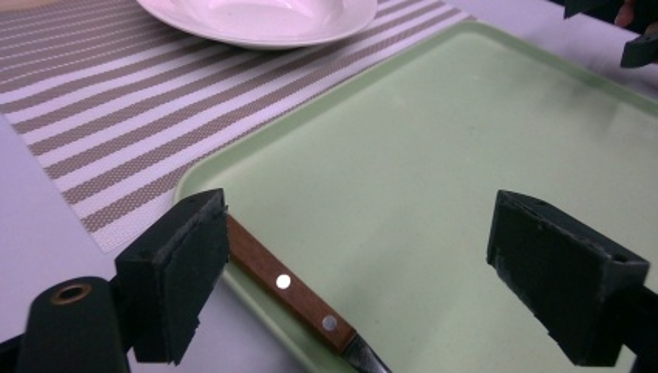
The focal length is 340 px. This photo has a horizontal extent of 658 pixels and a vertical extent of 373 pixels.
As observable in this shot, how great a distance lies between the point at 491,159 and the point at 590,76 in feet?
0.616

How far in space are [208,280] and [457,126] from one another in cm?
23.2

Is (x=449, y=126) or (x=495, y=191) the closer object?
(x=495, y=191)

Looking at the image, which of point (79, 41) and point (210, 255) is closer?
point (210, 255)

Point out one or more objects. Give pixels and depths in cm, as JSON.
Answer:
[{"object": "brown wooden handle", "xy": [286, 283], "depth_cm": 15.7}]

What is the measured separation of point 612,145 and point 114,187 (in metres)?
0.369

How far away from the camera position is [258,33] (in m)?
0.301

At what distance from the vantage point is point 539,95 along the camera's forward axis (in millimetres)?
310

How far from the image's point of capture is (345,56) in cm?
30.9

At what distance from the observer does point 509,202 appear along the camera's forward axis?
0.088 m

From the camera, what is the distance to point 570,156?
261 mm

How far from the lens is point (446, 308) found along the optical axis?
0.554 ft

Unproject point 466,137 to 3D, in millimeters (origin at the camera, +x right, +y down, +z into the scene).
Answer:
(105, -38, 257)

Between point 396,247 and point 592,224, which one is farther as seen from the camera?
point 592,224

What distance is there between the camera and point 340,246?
7.20 inches

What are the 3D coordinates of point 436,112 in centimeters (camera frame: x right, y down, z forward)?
(8.7, -6.0, 27.1)

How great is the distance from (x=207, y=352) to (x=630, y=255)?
14.8cm

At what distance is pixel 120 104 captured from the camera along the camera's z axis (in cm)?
22.9
